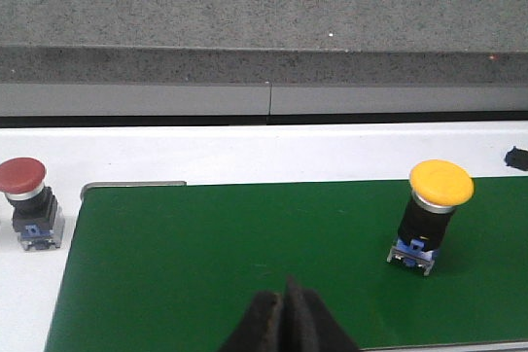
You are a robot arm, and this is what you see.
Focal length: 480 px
[request] If an outpainting tool extended the scene outward past the red button located at <17, 175>, away from the yellow button located at <440, 182>, which border would grow, right or left?
[reply] left
[request] If you stuck a marker halfway between the yellow button located at <440, 182> and the red button located at <17, 175>, which side of the marker would the yellow button located at <440, 182> be on, left or right?
[reply] right
